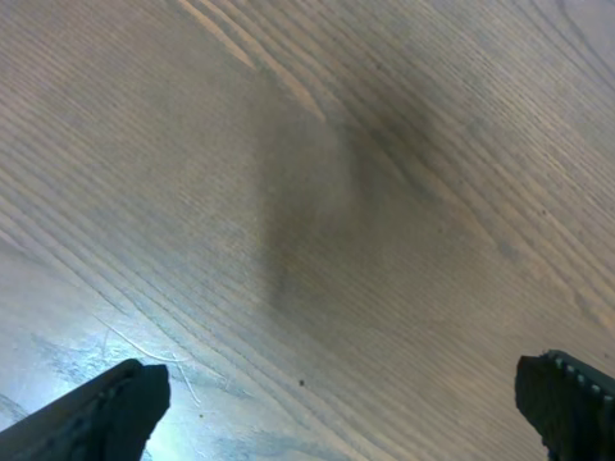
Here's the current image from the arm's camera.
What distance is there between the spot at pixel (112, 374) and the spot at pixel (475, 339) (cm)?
27.0
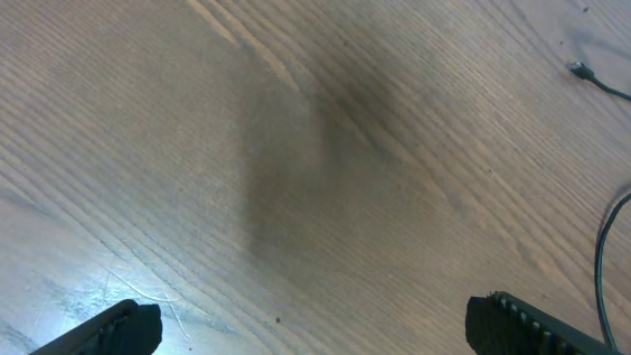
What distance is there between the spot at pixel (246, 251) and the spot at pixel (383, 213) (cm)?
11.5
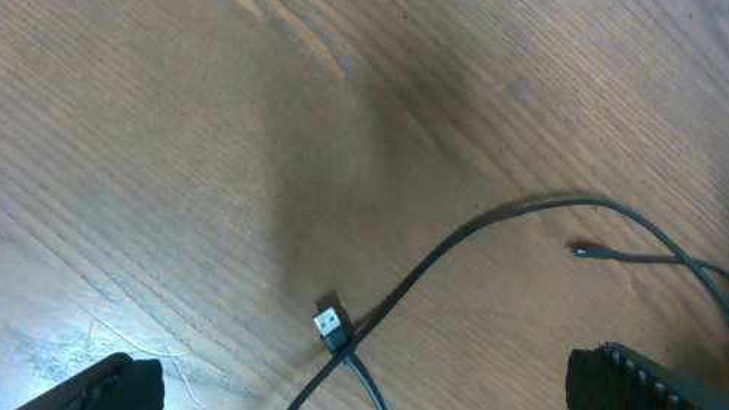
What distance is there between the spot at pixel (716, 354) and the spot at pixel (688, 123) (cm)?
17.1
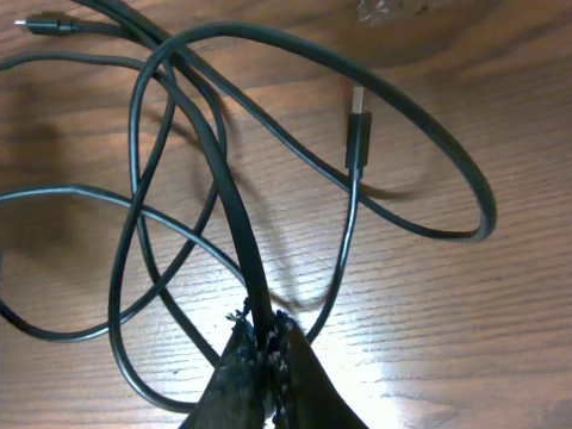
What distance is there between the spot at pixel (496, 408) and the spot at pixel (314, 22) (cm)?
23.5
